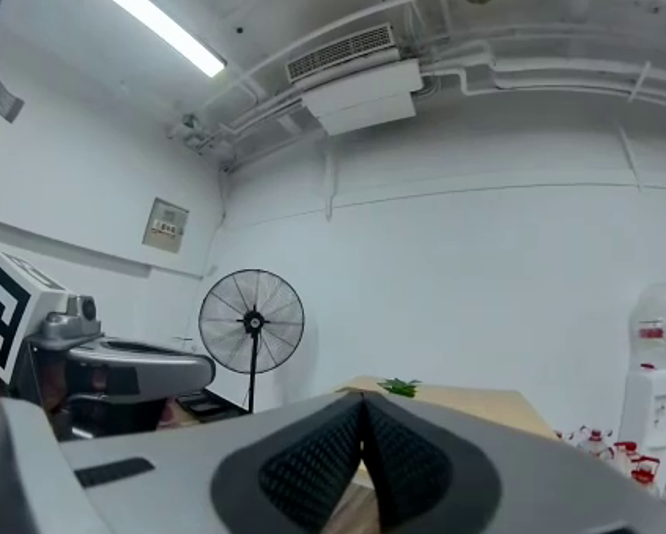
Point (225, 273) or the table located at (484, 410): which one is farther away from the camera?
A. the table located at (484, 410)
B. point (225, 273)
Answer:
B
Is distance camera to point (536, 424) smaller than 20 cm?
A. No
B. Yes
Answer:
A
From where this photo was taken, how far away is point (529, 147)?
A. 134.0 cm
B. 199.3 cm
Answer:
A
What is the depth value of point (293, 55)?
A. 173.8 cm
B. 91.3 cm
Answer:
A
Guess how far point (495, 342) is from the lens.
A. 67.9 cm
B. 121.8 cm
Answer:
B
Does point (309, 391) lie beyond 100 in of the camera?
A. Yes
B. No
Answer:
B
